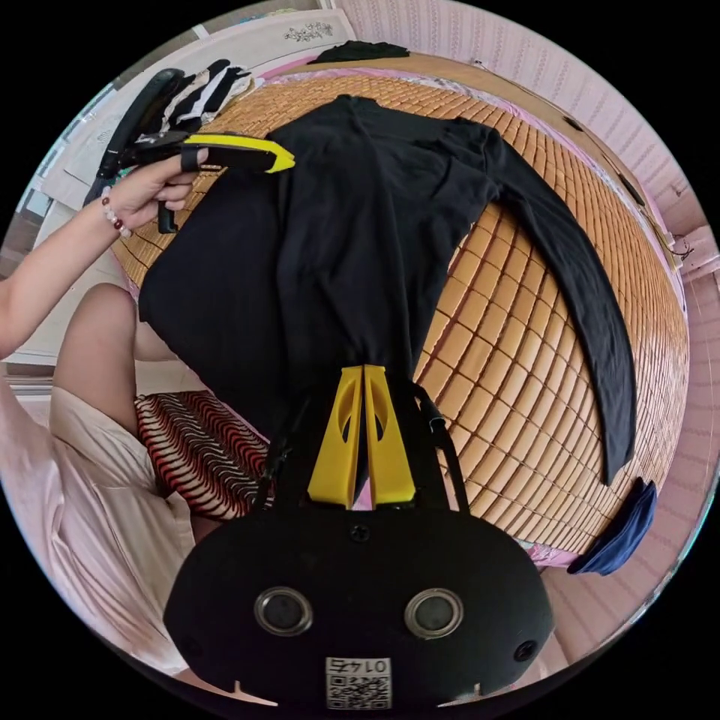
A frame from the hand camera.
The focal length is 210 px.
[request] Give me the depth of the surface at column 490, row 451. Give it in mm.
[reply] Its depth is about 168 mm.
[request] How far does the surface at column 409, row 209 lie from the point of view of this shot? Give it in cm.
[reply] About 17.4 cm.
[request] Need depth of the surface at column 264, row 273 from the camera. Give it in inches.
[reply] Looks like 7.4 in.
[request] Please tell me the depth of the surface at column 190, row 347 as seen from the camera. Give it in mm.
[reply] Depth: 202 mm.
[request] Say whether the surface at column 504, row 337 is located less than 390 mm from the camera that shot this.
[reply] Yes
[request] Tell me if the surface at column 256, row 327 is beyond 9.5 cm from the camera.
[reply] Yes
